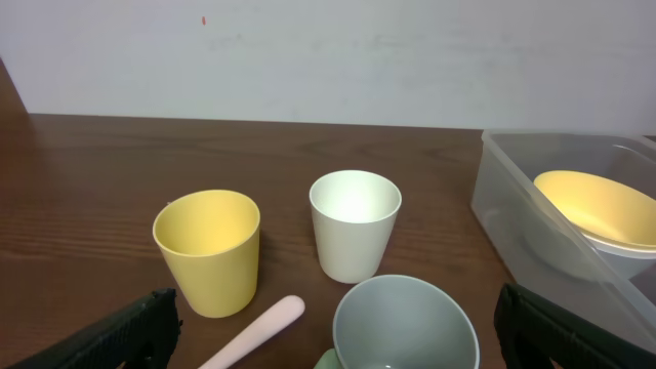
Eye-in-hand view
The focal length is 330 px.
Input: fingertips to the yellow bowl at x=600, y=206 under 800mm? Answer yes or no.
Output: Yes
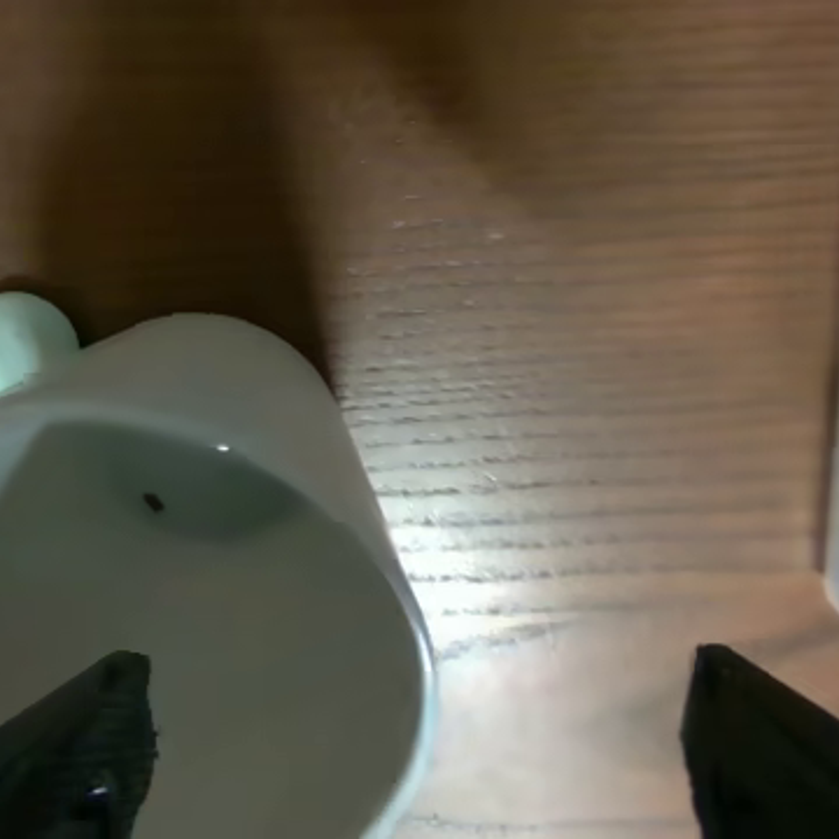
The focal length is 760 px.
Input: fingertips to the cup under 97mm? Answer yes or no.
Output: Yes
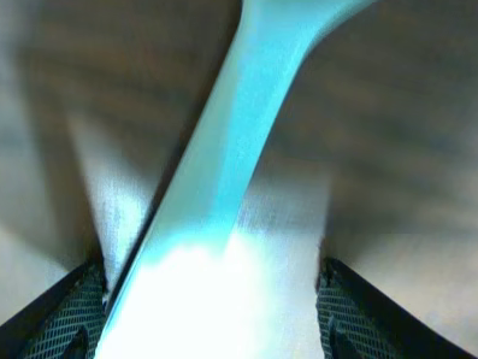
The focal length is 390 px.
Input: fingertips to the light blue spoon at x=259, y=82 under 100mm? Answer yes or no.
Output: Yes
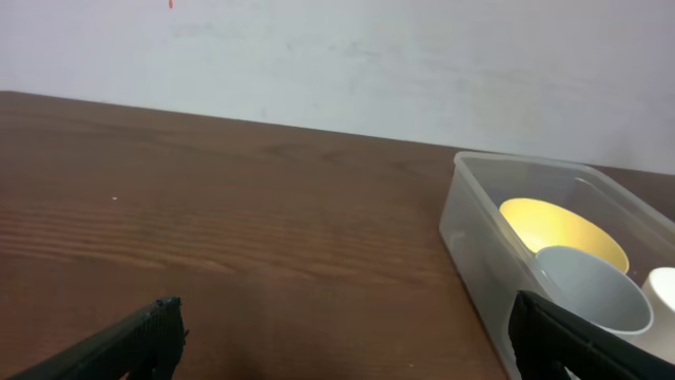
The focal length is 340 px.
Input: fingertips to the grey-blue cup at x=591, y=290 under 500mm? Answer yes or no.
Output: Yes
